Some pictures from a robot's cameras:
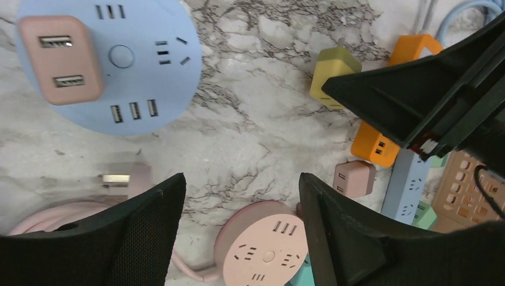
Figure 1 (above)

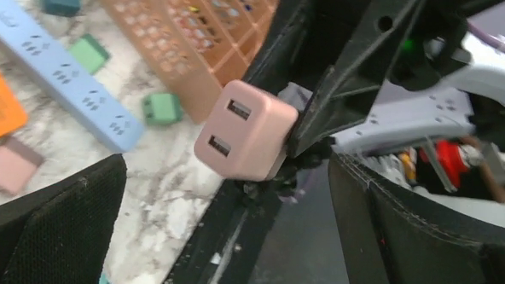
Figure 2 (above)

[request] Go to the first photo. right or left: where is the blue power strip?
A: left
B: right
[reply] B
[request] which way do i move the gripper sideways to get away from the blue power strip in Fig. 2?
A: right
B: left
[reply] A
